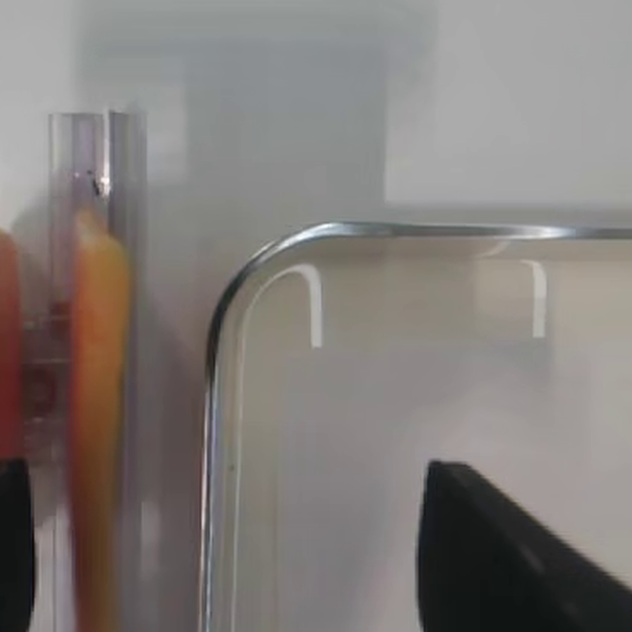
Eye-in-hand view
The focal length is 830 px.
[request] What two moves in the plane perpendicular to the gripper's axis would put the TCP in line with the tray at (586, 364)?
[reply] right: 0.099 m and down: 0.029 m
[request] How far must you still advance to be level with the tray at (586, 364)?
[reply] 0.103 m
